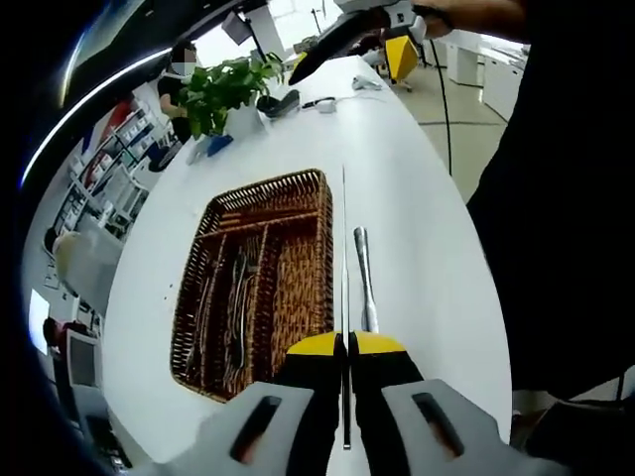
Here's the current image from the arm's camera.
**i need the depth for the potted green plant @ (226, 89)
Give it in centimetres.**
Its depth is about 43 centimetres.

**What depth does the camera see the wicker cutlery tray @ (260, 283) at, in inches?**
10 inches.

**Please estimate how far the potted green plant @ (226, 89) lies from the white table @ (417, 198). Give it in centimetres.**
Around 60 centimetres.

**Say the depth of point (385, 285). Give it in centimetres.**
Roughly 26 centimetres from the viewpoint.

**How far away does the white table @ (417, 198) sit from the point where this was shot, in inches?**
Close to 12 inches.

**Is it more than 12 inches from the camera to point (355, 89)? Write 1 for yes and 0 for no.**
1

